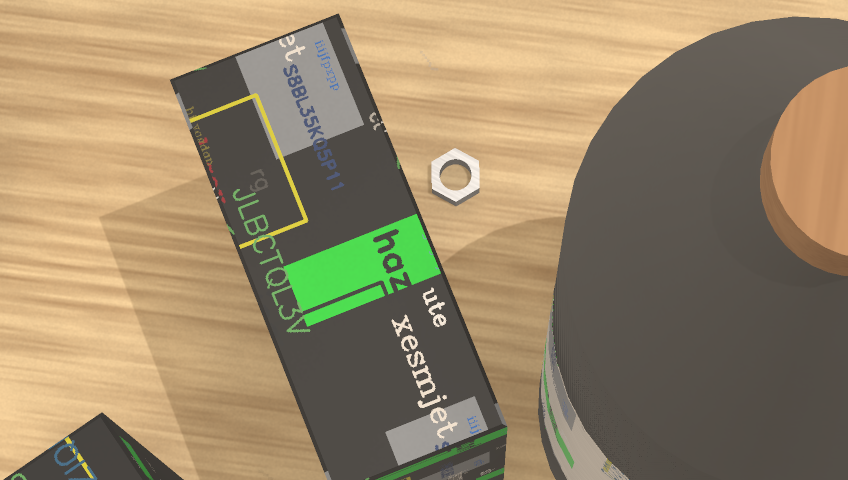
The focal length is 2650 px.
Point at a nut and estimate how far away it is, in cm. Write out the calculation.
Pixel: (453, 160)
Edge pixels: (454, 148), (456, 205)
Size in pixels = √((456 - 454)² + (205 - 148)²) = 57 px
Real size ≈ 1.6 cm
Depth = focal length · real size / size in pixels = 2650 · 1.6 / 57 = 74.4 cm
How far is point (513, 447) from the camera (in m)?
0.704
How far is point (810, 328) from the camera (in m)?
0.430
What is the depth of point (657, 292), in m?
0.451
